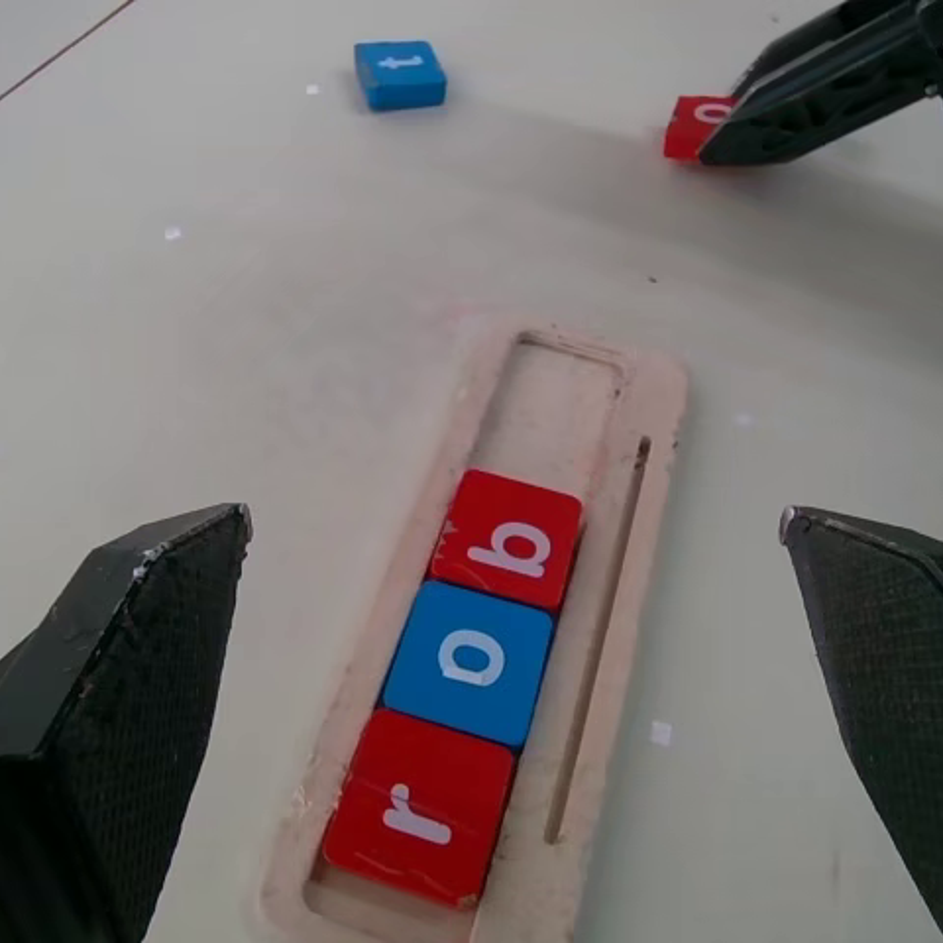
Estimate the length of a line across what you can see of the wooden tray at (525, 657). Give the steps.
Real size ≈ 6.1 cm
Endpoints: (366, 623), (627, 680)
Size in pixels = √((627 − 366)² + (680 − 623)²) = 267 px
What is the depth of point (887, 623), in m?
0.079
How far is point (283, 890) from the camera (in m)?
0.147
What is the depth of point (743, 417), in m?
0.218
